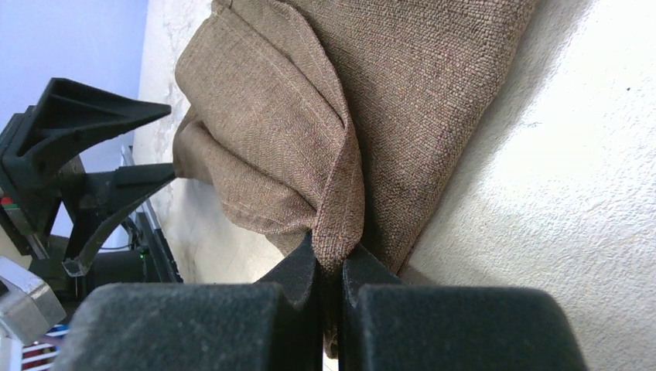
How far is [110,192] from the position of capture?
291 mm

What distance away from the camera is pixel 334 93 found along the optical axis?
0.144 meters

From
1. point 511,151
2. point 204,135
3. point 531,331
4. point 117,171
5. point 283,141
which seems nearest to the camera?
point 531,331

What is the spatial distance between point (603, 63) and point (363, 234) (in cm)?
9.2

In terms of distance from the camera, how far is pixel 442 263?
4.74 inches

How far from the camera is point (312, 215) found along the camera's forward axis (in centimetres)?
15.2

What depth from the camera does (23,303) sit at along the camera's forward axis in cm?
17.8

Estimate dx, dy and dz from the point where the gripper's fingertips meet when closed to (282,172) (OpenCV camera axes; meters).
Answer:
(-0.023, -0.024, 0.014)

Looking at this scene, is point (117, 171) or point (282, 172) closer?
point (282, 172)

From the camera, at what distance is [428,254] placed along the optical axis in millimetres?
124

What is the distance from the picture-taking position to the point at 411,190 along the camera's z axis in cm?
12.1

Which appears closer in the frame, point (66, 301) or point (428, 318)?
point (428, 318)

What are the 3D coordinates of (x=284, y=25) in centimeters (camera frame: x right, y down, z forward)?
(-2.7, -8.8, 17.7)

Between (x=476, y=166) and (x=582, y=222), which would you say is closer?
(x=582, y=222)

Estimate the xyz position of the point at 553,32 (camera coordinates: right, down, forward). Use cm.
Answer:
(6.2, -4.5, 9.4)

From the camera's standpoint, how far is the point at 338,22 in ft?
0.480

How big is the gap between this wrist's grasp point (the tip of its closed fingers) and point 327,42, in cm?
8.3

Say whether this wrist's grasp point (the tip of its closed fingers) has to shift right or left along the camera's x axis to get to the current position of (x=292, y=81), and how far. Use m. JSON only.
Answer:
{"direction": "left", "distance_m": 0.020}

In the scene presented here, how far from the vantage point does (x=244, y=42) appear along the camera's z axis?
20.4cm

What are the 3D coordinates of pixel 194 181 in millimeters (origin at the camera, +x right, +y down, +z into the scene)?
(-135, -10, 324)

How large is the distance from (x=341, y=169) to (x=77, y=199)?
0.872 feet

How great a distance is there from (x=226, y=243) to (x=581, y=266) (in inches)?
9.18

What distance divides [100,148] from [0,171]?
0.465 m

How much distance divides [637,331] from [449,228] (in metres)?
0.054

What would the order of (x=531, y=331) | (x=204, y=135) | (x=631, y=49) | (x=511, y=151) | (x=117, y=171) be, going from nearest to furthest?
(x=531, y=331) → (x=631, y=49) → (x=511, y=151) → (x=204, y=135) → (x=117, y=171)

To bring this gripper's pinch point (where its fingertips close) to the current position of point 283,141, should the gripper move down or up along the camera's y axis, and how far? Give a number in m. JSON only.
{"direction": "up", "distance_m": 0.039}

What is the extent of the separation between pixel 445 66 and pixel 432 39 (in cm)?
1.1
